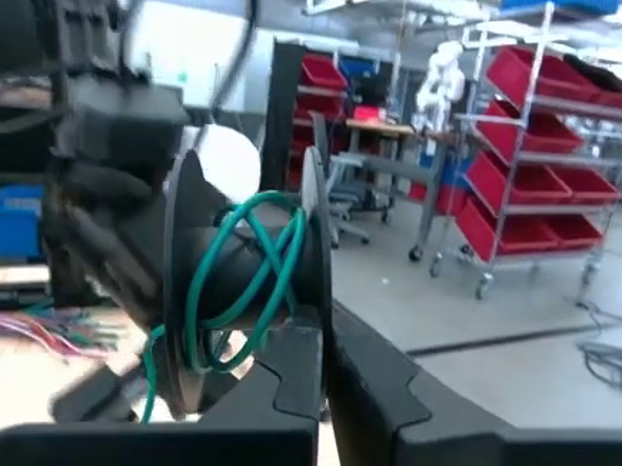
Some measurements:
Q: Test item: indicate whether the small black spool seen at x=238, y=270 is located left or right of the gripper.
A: left
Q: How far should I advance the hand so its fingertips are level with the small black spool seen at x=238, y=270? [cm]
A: 0.8 cm
